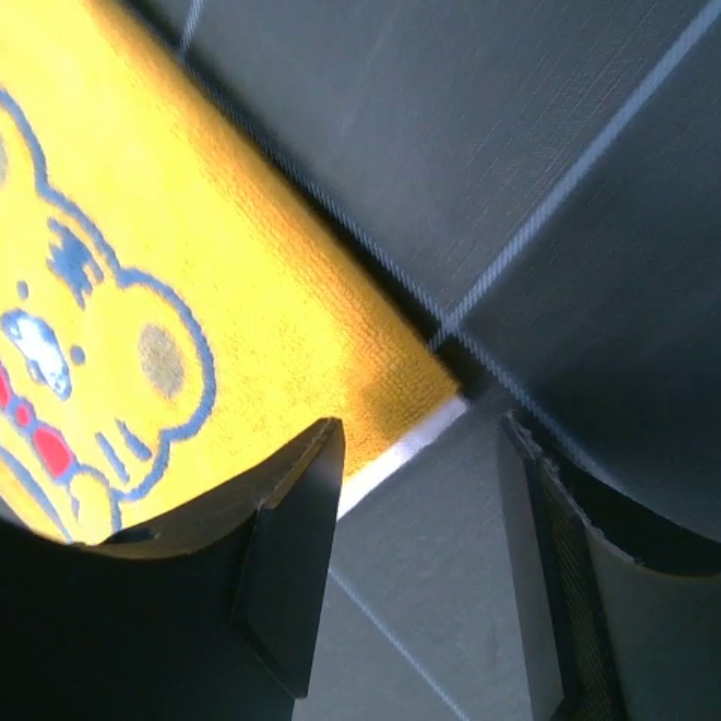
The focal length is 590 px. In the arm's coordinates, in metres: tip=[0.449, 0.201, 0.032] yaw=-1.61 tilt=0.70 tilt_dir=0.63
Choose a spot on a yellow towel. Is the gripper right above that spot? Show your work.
Yellow towel: at (159, 316)
Where the gripper would land: (435, 418)
Offset right in the picture ≈ -0.104 m
Offset up in the picture ≈ 0.014 m
Picture right, in the arm's axes = (cos(yaw), sin(yaw)) = (cos(-1.61), sin(-1.61)) = (-0.039, -0.999)
Picture up, in the arm's axes = (-sin(yaw), cos(yaw)) = (0.999, -0.039)
Move = offset right × picture right + offset up × picture up = -0.104 × (-0.039, -0.999) + 0.014 × (0.999, -0.039) = (0.018, 0.103) m
Target = tip + move = (0.449, 0.201) + (0.018, 0.103) = (0.467, 0.304) m
Length of the move = √(0.018² + 0.103²) = 0.105 m
Lined up (within 0.02 m)? 0.105 ≥ 0.02, so no
